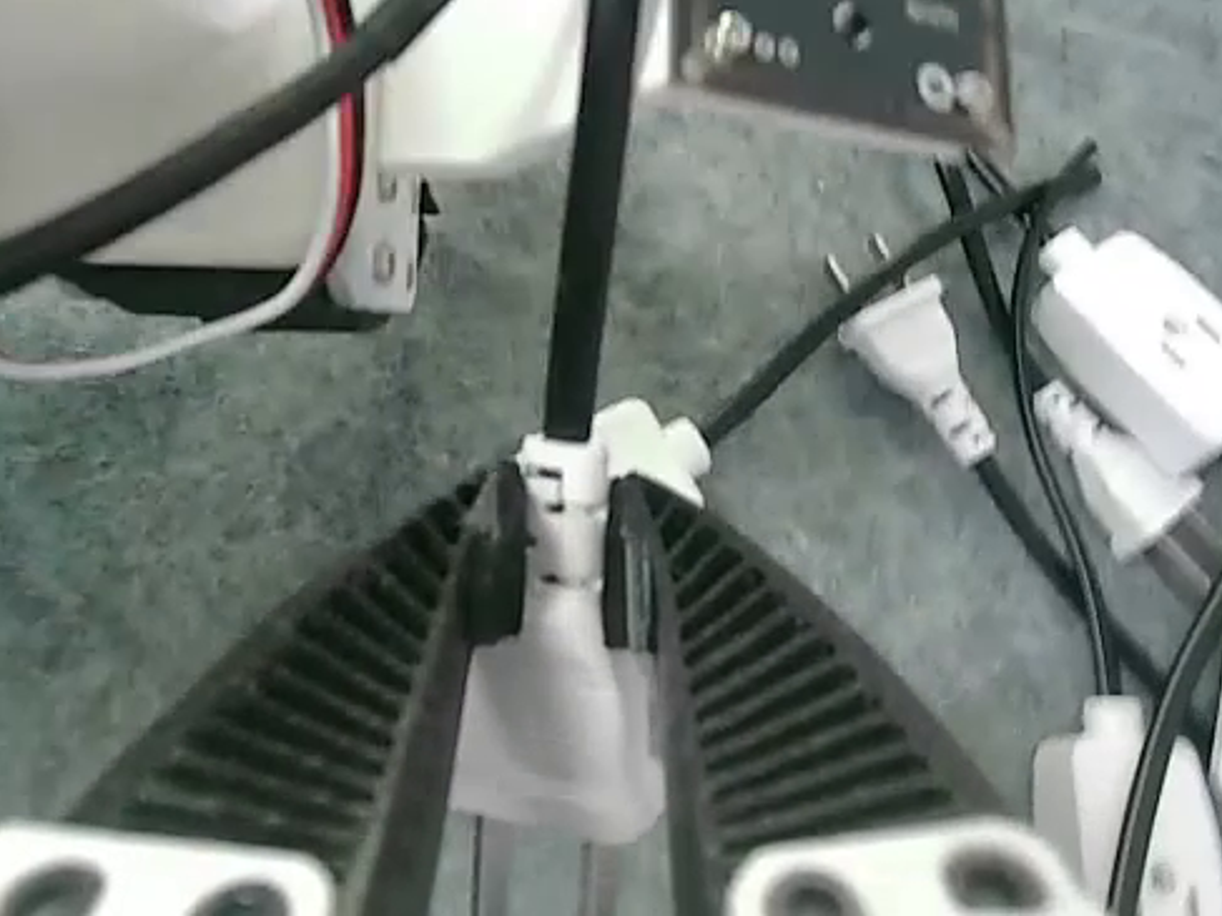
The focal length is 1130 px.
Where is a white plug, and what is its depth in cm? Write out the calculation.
Location: (1145, 340)
Edges: (1090, 400), (1201, 284)
Span in the image = sqrt((1201 - 1090)**2 + (400 - 284)**2) = 161 px
Actual span ~ 3.6 cm
Distance = focal length * actual span / span in the image = 1130 * 3.6 / 161 = 25.3 cm
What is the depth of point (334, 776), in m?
0.083
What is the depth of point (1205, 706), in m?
0.242
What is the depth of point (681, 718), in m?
0.093
